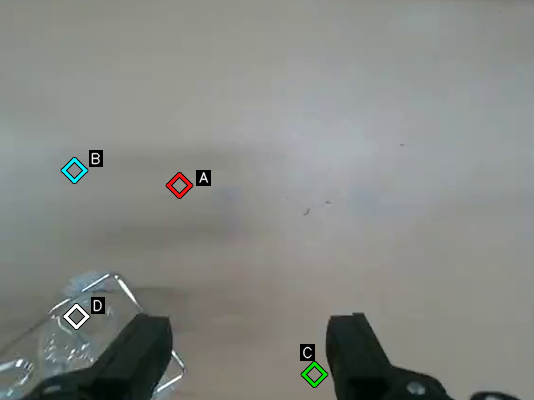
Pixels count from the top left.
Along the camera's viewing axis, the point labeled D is 554 millimetres out.
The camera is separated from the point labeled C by 588 millimetres.
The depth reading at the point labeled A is 538 millimetres.
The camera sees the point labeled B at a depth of 527 millimetres.
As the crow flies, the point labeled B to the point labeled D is 222 millimetres.
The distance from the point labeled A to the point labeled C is 369 millimetres.
